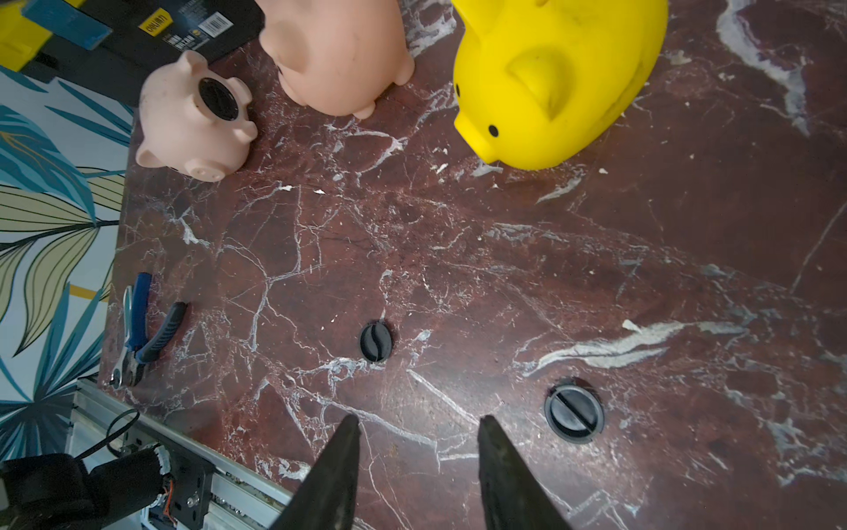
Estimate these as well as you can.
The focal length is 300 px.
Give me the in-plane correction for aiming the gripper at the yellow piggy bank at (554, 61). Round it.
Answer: right 6 cm, then up 10 cm
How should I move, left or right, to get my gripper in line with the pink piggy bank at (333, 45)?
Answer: left
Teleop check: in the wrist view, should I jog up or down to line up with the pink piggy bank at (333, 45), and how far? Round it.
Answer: up 12 cm
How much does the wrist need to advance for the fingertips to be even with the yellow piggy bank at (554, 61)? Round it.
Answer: ~10 cm
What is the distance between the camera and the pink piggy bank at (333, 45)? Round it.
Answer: ~22 cm
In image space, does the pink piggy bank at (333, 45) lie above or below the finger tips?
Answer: above
